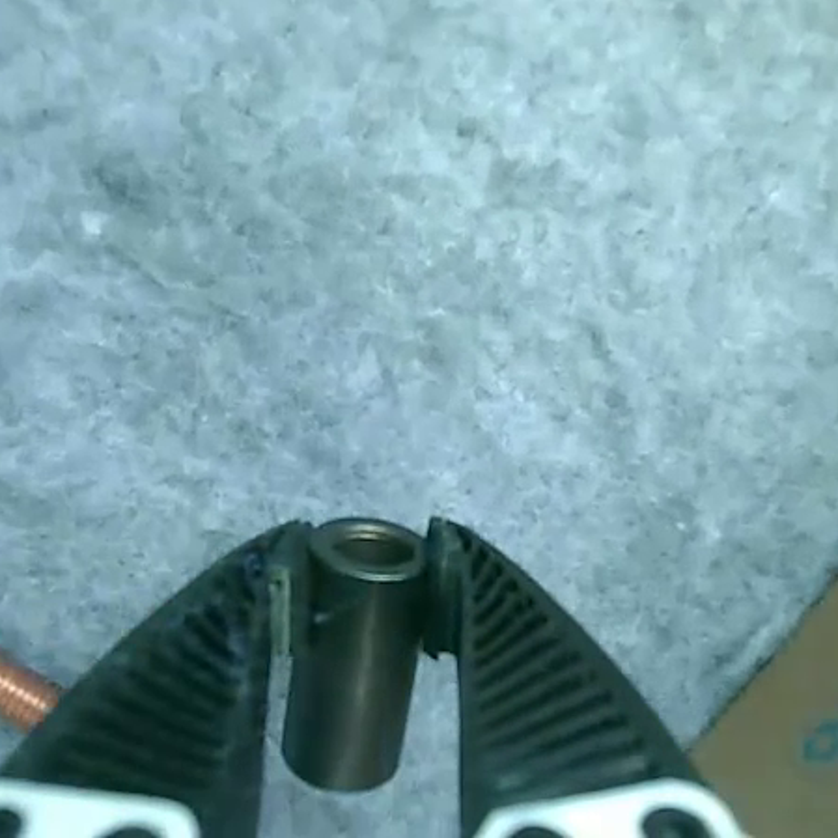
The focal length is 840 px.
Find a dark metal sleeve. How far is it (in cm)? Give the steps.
Location: (355, 659)
Edges: (341, 790), (372, 521)
Span in pixels = √((372 − 341)² + (790 − 521)²) = 271 px
Physical span ≈ 3.7 cm
Depth = focal length × physical span ÷ span in pixels = 840 × 3.7 ÷ 271 = 11.5 cm
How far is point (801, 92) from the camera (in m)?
0.15
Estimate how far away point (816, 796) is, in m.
0.13
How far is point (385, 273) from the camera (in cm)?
14.6
